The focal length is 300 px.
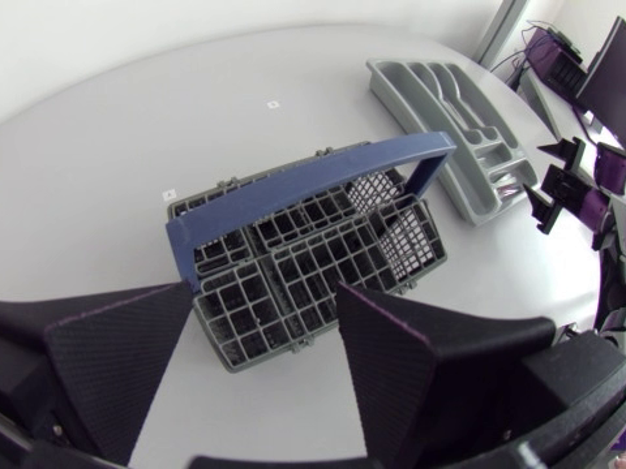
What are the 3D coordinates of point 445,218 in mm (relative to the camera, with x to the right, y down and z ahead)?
(209, -22, 432)

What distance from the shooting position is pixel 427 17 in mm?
767

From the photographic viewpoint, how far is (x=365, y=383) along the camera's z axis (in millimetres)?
75

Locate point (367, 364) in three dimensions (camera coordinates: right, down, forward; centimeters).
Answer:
(1.5, 3.6, 7.5)

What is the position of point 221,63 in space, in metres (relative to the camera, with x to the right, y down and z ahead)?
(-0.176, -0.339, 0.493)

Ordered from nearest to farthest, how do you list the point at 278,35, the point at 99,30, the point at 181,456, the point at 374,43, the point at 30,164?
the point at 181,456
the point at 30,164
the point at 99,30
the point at 278,35
the point at 374,43

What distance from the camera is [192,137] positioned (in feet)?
1.337

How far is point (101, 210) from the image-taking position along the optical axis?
1.085 ft

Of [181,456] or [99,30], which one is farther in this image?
[99,30]

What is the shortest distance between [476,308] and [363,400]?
1.261 ft

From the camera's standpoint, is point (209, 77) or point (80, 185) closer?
point (80, 185)

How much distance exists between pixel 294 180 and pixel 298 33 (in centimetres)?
63.3

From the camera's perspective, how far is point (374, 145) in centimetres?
16.7

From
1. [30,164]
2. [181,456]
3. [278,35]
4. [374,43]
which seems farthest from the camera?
[374,43]

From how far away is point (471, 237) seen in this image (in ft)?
1.406

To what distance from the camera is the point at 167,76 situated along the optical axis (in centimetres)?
45.7

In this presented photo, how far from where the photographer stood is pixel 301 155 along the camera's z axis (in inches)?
16.83

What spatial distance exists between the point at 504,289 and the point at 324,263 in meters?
0.350

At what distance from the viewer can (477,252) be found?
0.420 meters

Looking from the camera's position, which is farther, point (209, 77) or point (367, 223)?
point (209, 77)

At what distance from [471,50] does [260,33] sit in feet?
3.556

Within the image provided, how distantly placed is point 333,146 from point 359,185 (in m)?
0.196

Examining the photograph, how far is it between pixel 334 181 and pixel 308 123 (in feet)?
1.120
